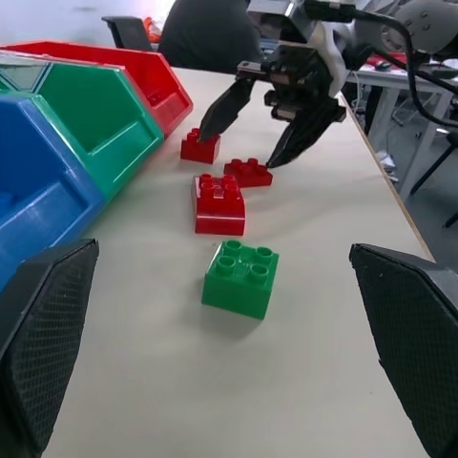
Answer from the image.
Set the gripper width for the red block @ (219, 207): how wide is it?
0.034 m
For the green block @ (239, 281), is its width over 0.062 m? Yes or no?
no
Tell me: the green block @ (239, 281) or the red block @ (219, 207), which is nearer the camera?
the green block
